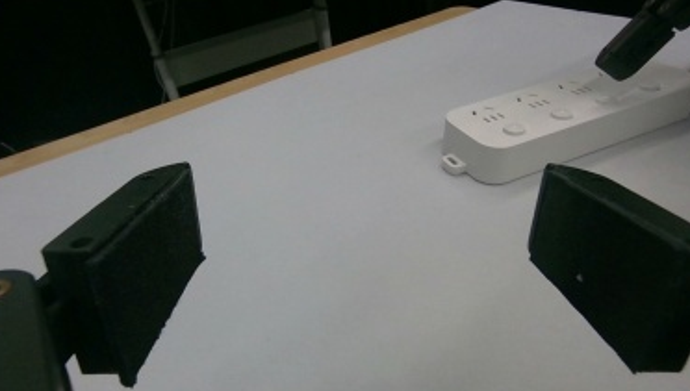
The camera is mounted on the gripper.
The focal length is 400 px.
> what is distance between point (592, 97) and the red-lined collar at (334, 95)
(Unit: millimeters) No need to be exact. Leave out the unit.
No red-lined collar in view.
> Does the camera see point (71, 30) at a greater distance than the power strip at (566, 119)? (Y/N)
Y.
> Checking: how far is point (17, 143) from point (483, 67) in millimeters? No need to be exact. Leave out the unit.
1764
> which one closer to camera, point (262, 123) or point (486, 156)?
point (486, 156)
